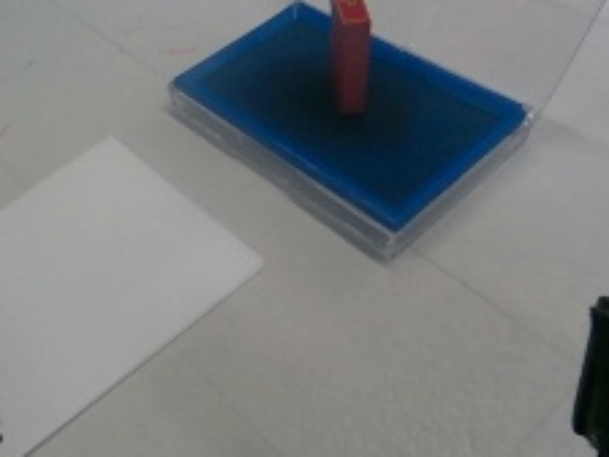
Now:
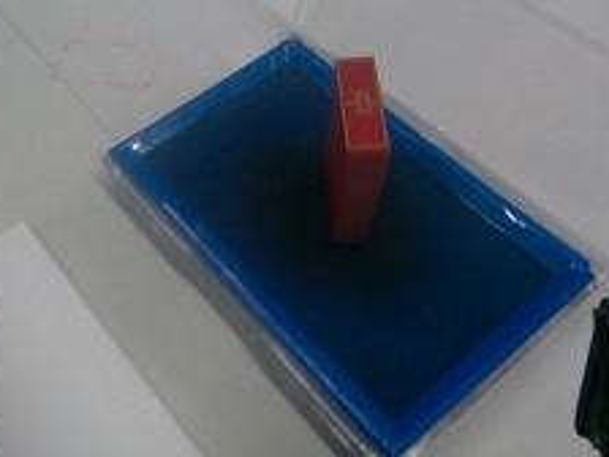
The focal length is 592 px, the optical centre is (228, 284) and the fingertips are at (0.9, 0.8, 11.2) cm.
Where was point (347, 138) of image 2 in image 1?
[342, 17]
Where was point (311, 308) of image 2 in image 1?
[328, 152]
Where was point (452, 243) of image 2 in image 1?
[423, 106]
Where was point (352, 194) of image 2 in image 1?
[349, 63]
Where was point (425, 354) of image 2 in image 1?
[412, 169]
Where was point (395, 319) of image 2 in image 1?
[389, 152]
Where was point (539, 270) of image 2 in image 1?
[486, 115]
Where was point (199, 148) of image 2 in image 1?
[238, 72]
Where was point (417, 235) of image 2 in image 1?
[398, 104]
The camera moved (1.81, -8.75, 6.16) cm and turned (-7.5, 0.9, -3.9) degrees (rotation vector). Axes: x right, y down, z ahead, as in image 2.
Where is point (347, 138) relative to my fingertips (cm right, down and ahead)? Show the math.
Match in image 1: (342, 17)
Lens distortion: small
With the camera's turn undone = (342, 17) rotated by (7.5, -0.9, 3.9) degrees = (362, -73)
Disparity in y = -73 − 138 = -211 px
Pixels from centre = -73 − 284 = -357 px
Depth = (focal length × move down − pixels from centre × move ahead) / disparity = (592 × (-8.75) − (-357) × 6.16) / (-211) = (-5180 − (-2199.12)) / (-211) = -2980.88 / (-211) = 14.1 cm
Right of the camera = (x − centre x) × depth / focal length = (347 − 228) × 14.1 / 592 = 2.8 cm
Down from the camera = (y − centre y) × depth / focal length = (138 − 284) × 14.1 / 592 = -3.5 cm
Offset = (right, down, depth) − fingertips = (2.8, -3.5, 14.1) − (0.9, 0.8, 11.2) = (1.9, -4.3, 2.9) cm
Between the fingers? no
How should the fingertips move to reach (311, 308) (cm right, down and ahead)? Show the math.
Match in image 1: (328, 152)
Lens distortion: small
With the camera's turn undone = (328, 152) rotated by (7.5, -0.9, 3.9) degrees = (334, 75)
Disparity in y = 75 − 308 = -233 px
Pixels from centre = 75 − 284 = -209 px
Depth = (focal length × move down − pixels from centre × move ahead) / disparity = (592 × (-8.75) − (-209) × 6.16) / (-233) = (-5180 − (-1287.44)) / (-233) = -3892.56 / (-233) = 16.7 cm
Right of the camera = (x − centre x) × depth / focal length = (311 − 228) × 16.7 / 592 = 2.3 cm
Down from the camera = (y − centre y) × depth / focal length = (308 − 284) × 16.7 / 592 = 0.7 cm
Offset = (right, down, depth) − fingertips = (2.3, 0.7, 16.7) − (0.9, 0.8, 11.2) = (1.4, -0.1, 5.5) cm
Between the fingers? no
